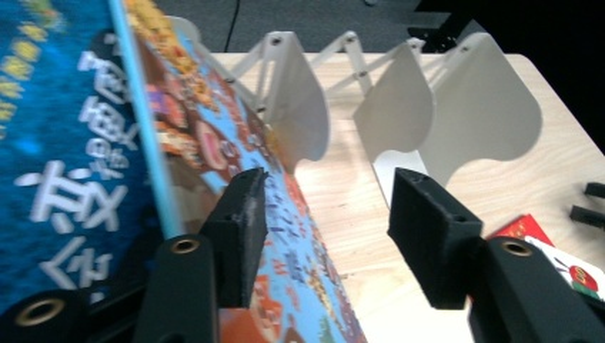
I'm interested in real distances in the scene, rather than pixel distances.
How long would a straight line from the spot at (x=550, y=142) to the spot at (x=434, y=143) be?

They're about 31.5 cm apart.

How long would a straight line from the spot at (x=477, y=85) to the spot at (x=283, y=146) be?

They're about 22.8 cm apart.

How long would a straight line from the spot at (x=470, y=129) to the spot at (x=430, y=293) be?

They're about 33.9 cm apart.

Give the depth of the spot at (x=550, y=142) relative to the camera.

Somewhere near 56.6 cm.

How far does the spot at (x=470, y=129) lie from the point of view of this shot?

Approximately 36.3 cm.

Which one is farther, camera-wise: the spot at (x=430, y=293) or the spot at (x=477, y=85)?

The spot at (x=477, y=85), it's more distant.

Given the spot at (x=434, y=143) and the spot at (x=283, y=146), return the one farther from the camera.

I think the spot at (x=434, y=143).

